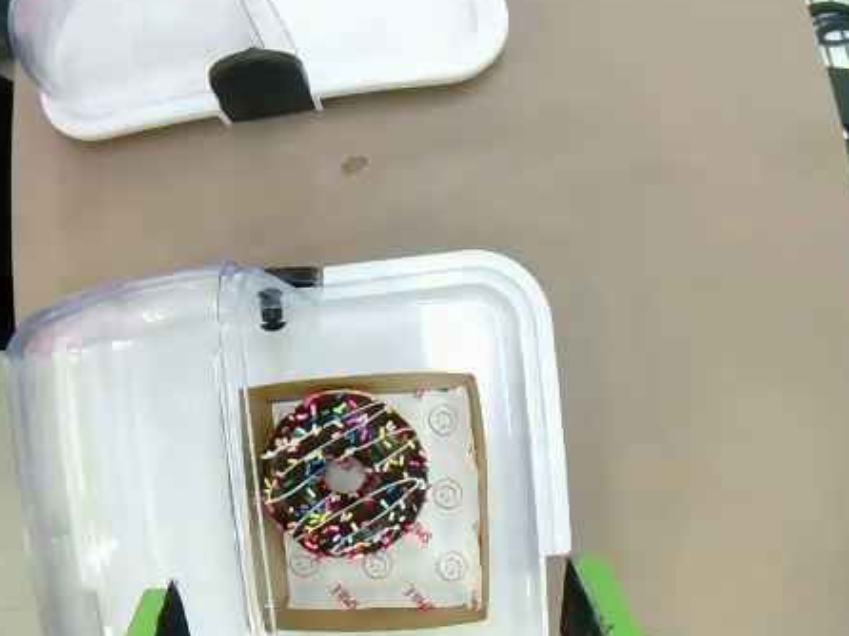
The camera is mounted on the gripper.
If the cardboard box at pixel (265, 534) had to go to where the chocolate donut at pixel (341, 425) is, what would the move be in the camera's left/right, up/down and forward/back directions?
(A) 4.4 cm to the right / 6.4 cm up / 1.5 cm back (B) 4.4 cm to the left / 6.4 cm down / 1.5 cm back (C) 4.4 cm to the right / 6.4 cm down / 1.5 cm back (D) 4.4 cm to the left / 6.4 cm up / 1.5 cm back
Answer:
A
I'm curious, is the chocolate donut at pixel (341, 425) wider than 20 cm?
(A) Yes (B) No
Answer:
B
